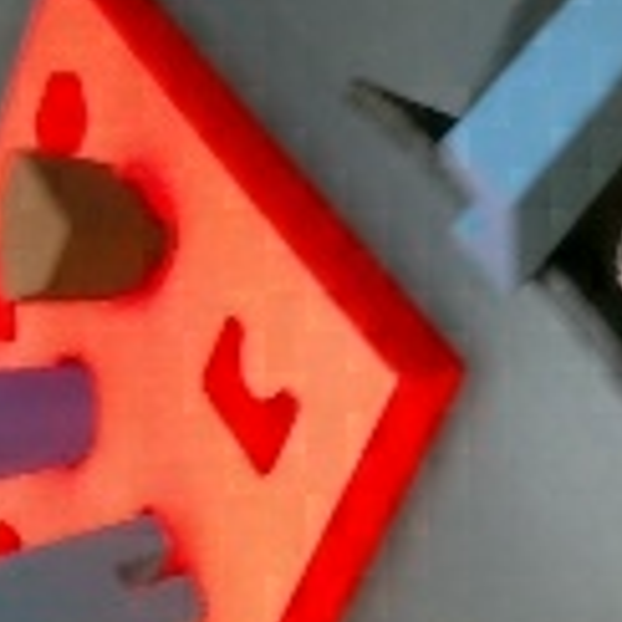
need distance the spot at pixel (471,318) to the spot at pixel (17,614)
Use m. About 0.167 m, straight-line.
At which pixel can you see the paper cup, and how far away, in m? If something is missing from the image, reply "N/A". N/A
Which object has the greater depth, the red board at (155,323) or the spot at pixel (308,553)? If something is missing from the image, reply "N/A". I'd go with the red board at (155,323).
